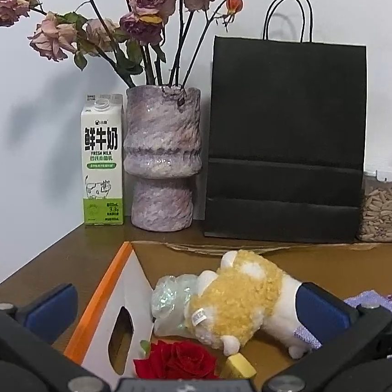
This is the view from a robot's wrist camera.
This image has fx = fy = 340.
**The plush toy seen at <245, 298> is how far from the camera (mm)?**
It's about 237 mm away.

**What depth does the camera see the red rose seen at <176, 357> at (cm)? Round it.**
Looks like 19 cm.

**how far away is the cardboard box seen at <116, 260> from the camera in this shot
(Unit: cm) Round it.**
Depth: 28 cm.

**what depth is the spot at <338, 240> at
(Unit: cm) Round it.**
54 cm.

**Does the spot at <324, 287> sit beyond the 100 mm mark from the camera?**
Yes

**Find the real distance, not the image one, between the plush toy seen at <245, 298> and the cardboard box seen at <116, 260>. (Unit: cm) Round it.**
Around 11 cm.

